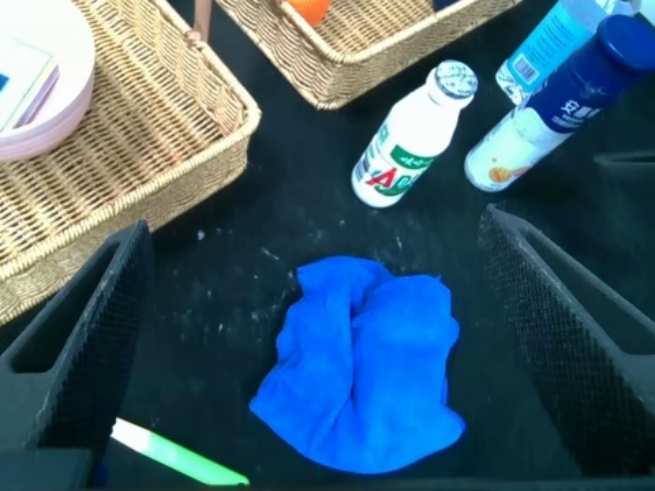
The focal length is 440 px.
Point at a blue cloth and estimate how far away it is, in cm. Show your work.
Pixel: (350, 400)
Opposite edges: (277, 344), (447, 389)
Span in the image = sqrt((447 - 277)^2 + (389 - 344)^2) = 176 px
Actual span: about 12.3 cm
Distance = focal length * actual span / span in the image = 440 * 12.3 / 176 = 30.8 cm
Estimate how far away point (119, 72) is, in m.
0.41
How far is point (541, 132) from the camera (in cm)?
36.3
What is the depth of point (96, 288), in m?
0.09
